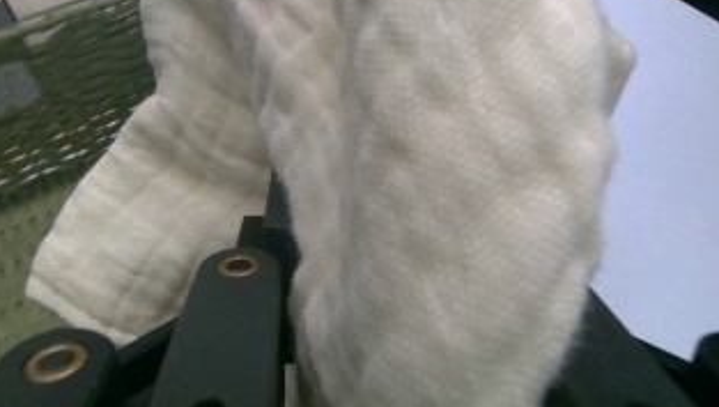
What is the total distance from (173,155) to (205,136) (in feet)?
0.039

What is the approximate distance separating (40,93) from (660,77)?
48.5 centimetres

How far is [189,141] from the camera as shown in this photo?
0.137 meters

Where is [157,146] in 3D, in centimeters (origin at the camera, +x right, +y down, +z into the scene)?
(-5.8, -1.6, 13.9)

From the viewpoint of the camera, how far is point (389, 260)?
0.199ft

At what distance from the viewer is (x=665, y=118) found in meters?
0.421

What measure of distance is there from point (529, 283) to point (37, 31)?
0.996ft

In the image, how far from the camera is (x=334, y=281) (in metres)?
0.075

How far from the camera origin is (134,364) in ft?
0.228

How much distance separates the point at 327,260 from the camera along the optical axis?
77 millimetres

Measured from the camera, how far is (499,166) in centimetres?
5.6

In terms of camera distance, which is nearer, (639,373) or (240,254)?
(639,373)

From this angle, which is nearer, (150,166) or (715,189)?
(150,166)

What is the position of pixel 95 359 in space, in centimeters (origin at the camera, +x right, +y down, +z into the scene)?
(-3.4, 2.0, 6.1)

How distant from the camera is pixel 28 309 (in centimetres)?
28.2

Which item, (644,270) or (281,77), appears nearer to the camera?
(281,77)

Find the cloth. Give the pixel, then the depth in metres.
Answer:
[435, 159], 0.058 metres

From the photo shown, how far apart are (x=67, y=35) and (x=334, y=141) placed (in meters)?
0.270
